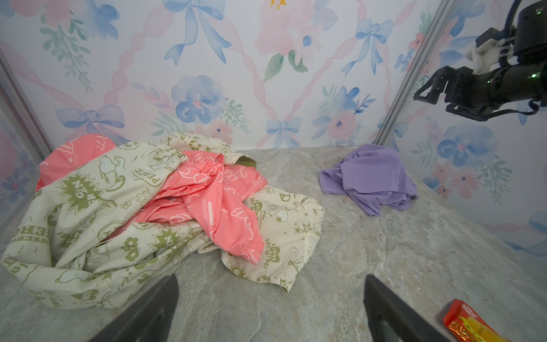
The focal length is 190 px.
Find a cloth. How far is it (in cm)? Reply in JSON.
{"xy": [369, 176], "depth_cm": 55.6}
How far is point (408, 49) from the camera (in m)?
0.709
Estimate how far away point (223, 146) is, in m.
0.564
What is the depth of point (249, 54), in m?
0.553
